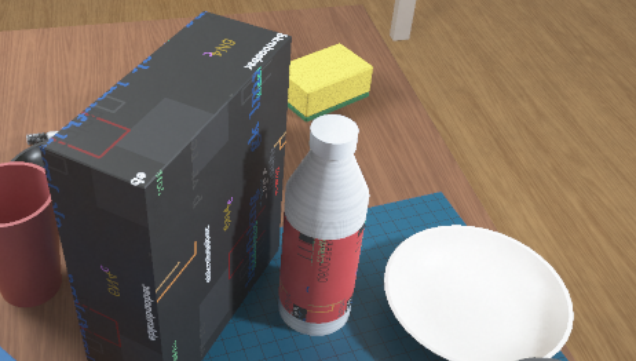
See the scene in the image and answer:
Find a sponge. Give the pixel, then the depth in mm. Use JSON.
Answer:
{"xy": [326, 81], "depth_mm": 746}

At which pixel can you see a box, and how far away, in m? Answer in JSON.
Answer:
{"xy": [172, 200], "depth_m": 0.397}

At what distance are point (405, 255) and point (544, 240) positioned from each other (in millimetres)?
1204

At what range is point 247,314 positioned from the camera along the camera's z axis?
566mm

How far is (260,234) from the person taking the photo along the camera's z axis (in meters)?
0.56

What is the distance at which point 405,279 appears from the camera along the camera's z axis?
0.59 m

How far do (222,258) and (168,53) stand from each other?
144 mm

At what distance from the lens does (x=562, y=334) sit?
546 mm

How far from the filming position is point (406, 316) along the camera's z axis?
1.841 ft

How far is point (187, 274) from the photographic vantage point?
0.45 metres

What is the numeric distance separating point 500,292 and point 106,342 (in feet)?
1.01

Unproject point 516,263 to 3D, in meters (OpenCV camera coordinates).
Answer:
(0.159, 0.067, 0.607)

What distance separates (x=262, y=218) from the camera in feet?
1.80

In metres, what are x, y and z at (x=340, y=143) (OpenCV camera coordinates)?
(0.013, -0.022, 0.450)

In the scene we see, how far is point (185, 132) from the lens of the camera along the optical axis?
397mm

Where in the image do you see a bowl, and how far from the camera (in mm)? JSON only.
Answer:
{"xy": [478, 296], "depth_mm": 594}
